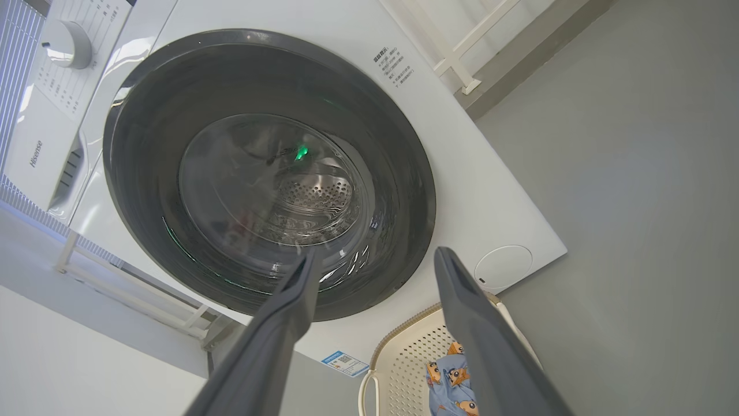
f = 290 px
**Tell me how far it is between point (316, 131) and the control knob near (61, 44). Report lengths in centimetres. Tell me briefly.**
Looks like 31.3 centimeters.

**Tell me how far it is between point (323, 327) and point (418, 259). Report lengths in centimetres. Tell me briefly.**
Looks like 28.3 centimeters.

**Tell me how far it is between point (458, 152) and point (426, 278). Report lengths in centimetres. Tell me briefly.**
Looks like 24.6 centimeters.

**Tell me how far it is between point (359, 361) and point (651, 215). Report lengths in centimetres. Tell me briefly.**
Looks like 64.2 centimeters.

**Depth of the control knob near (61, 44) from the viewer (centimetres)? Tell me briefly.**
It's 30.8 centimeters away.

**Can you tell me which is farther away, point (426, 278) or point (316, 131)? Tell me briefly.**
point (426, 278)

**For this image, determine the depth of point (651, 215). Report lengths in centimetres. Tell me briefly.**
45.8 centimeters.

